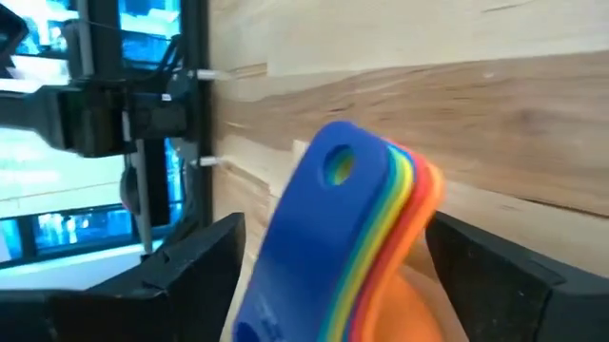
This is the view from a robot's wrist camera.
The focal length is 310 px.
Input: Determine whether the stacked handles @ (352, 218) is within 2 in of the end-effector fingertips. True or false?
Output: True
